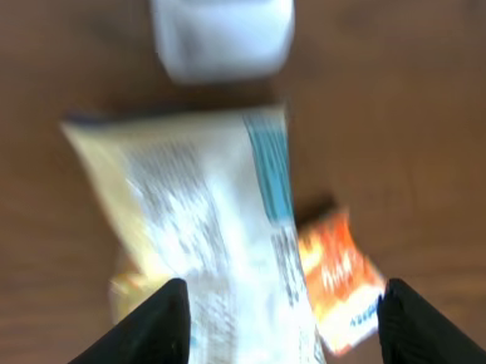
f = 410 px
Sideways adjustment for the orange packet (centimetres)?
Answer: right by 3.8 centimetres
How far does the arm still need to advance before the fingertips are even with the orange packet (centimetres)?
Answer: approx. 11.8 centimetres
